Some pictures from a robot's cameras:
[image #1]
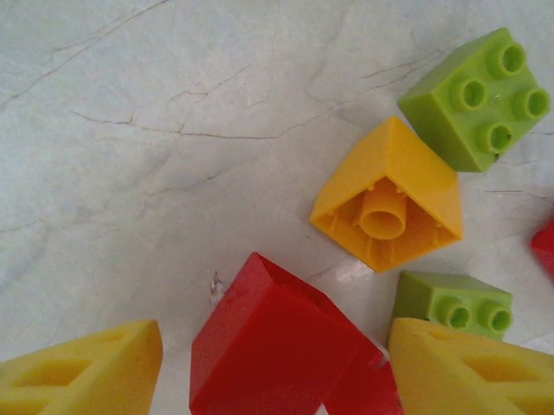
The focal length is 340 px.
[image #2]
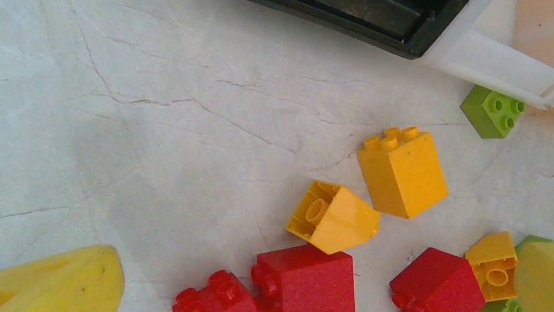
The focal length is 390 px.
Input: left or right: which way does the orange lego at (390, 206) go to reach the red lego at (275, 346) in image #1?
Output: Left
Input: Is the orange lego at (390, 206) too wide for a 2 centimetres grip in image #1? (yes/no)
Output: Yes
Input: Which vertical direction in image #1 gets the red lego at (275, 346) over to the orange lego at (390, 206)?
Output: Up
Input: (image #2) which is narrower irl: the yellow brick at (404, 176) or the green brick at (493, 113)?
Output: The green brick
